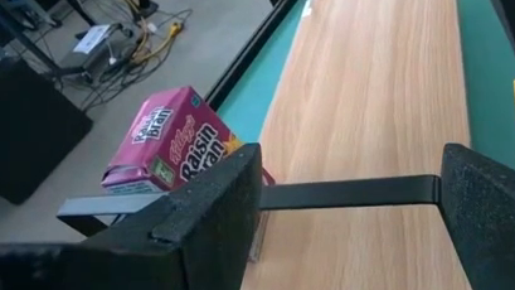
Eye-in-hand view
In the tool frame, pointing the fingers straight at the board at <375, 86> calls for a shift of 4.4 cm right and 7.2 cm down.
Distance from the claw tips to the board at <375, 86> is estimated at 27.7 cm.
